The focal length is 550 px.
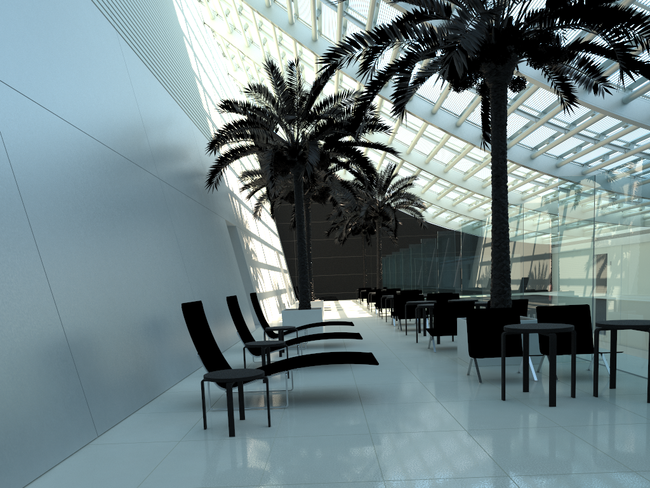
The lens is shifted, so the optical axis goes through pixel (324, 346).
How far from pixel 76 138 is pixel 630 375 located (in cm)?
722

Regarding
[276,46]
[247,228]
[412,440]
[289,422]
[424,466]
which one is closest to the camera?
[424,466]

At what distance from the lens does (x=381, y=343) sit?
452 inches

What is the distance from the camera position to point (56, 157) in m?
5.69

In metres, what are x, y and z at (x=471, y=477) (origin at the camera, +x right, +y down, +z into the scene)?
(0.96, 0.86, 3.64)

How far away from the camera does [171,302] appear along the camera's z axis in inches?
330

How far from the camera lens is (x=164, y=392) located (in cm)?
705

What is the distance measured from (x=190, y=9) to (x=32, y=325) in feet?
68.3

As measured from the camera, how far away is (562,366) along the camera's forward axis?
775cm

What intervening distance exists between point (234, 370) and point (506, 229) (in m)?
5.13

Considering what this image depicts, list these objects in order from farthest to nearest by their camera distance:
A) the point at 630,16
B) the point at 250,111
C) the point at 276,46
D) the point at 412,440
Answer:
the point at 276,46
the point at 250,111
the point at 630,16
the point at 412,440

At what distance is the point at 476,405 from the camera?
567 centimetres

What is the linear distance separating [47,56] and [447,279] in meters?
12.3

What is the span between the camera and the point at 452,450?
421cm

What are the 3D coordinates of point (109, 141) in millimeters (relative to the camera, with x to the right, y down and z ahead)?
(-2915, -2780, 7485)

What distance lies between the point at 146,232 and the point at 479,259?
837 centimetres

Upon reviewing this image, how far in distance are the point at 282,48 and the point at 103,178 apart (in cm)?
1812

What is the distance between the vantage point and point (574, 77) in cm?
923

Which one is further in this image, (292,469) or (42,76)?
(42,76)

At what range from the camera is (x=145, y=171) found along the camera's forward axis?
29.0ft

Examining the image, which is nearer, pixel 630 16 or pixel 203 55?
pixel 630 16

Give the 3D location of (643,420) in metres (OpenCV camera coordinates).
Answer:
(2.79, 0.64, 4.85)

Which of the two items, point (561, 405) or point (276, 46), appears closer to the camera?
point (561, 405)
